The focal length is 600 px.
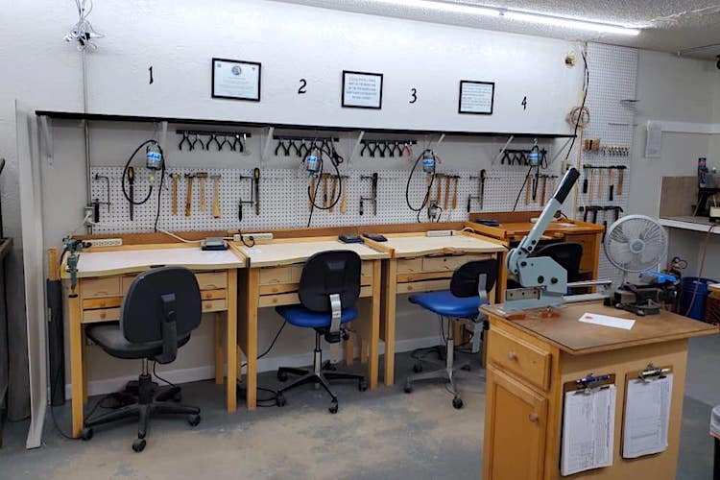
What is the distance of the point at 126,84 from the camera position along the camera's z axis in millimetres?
3449

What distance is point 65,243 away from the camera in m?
3.11

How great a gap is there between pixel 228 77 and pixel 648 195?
3.87m

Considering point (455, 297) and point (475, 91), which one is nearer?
point (455, 297)

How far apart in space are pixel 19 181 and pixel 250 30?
1.61m

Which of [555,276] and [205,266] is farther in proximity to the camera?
[205,266]

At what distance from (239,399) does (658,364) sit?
2266 millimetres

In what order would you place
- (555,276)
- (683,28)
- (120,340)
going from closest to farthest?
(555,276) < (120,340) < (683,28)

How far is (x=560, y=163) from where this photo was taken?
488 centimetres

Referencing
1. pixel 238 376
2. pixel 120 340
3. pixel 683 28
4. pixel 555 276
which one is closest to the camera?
pixel 555 276

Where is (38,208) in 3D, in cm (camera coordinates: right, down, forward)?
(-173, -17, 322)

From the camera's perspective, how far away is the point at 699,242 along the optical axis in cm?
576

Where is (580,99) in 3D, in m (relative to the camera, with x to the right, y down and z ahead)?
(1.80, -1.15, 4.87)

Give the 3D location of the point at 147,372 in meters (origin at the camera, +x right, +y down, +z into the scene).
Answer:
(-1.18, 0.73, 3.32)

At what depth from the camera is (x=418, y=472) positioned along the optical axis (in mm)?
2803

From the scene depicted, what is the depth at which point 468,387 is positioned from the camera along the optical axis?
3.78 meters

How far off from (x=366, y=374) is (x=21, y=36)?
281 centimetres

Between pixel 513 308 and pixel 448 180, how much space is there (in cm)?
221

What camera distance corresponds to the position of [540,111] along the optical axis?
471cm

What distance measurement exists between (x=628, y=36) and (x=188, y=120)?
11.0 feet

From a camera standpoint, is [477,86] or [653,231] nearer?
[653,231]

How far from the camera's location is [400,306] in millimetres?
4414

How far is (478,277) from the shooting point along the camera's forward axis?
11.5ft
